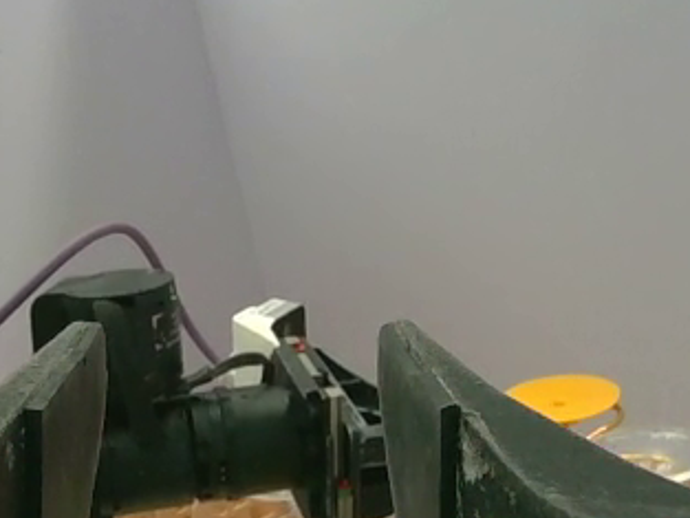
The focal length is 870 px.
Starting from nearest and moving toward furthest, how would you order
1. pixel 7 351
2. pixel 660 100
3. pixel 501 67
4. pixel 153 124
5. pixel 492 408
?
pixel 492 408 < pixel 660 100 < pixel 501 67 < pixel 7 351 < pixel 153 124

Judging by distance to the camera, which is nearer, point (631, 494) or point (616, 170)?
point (631, 494)

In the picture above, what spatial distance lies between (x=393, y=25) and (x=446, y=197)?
19.6cm

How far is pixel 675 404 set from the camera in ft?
2.882

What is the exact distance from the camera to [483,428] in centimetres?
9.8

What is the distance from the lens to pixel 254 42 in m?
1.089

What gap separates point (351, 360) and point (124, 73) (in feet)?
1.557

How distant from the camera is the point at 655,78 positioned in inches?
30.91

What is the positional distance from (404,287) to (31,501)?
97.1cm

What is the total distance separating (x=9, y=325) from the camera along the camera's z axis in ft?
3.199

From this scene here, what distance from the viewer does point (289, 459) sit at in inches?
17.02

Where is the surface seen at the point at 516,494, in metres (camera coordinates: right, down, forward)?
(0.015, 0.021, 0.079)

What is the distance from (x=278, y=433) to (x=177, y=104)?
76.9 centimetres

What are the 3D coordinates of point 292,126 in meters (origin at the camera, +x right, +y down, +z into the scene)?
(-0.069, -0.167, 1.094)

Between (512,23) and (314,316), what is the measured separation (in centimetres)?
49.2

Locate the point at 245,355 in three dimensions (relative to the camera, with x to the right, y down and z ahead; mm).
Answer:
(-56, 54, 484)

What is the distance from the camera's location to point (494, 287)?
3.196 feet

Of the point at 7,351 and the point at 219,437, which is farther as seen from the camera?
the point at 7,351

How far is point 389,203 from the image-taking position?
103.4 centimetres

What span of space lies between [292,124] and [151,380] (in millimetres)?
723

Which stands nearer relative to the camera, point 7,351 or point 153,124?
point 7,351

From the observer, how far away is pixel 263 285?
4.026 ft

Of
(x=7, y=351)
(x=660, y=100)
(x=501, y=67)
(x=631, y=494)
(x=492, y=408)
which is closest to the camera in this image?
(x=631, y=494)
